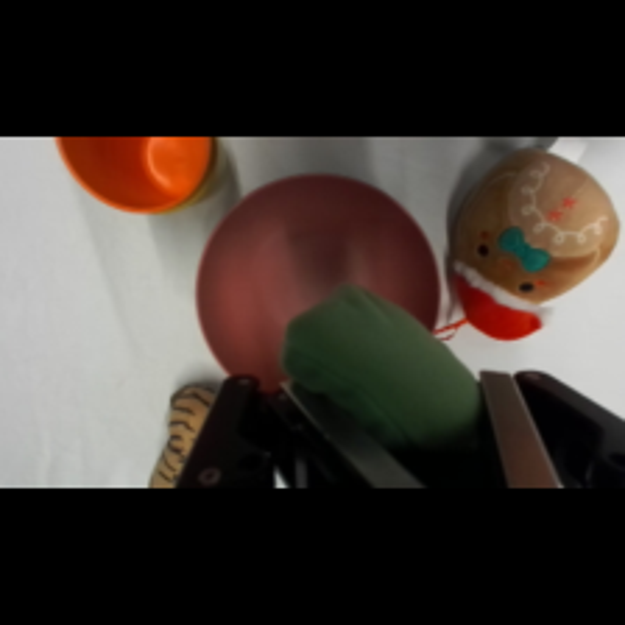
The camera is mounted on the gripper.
Between the orange cup located at (140,168) and the white table located at (85,322), the one more in the foreground is the orange cup.
Comparing the spot at (196,450) with the spot at (207,333), the nearer to the camera is the spot at (196,450).
The estimated distance from the pink bowl located at (308,266) to the white table located at (85,322) is 0.21 m.
In camera coordinates, the spot at (498,216) has a depth of 0.23 m.
When the spot at (378,283) and the green triangle located at (383,369) are compared by camera distance, the farther is the spot at (378,283).
The depth of the pink bowl located at (308,266) is 0.29 m.
From the viewpoint of this photo, the brown gingerbread-man toy located at (537,230) is 0.22 m away.
